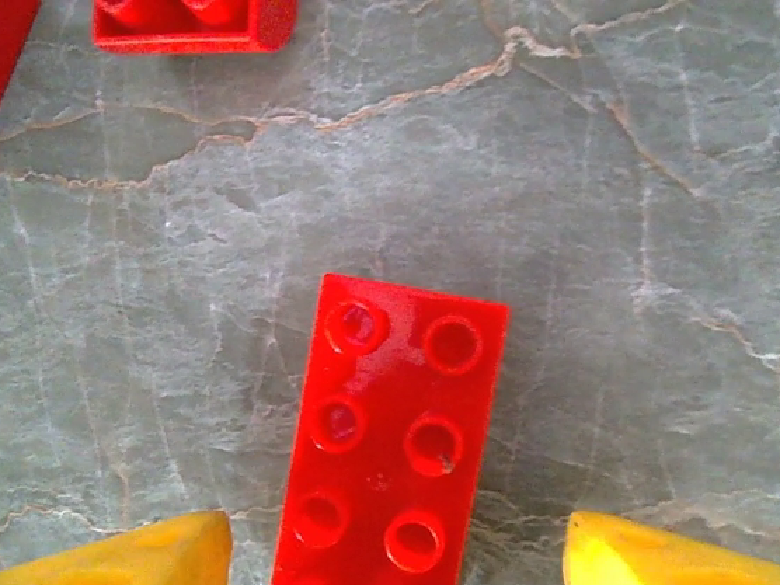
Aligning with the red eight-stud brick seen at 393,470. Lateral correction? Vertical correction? The gripper is lined up with the red eight-stud brick seen at 393,470 once it moves 0.1 centimetres to the left and 1.4 centimetres up.
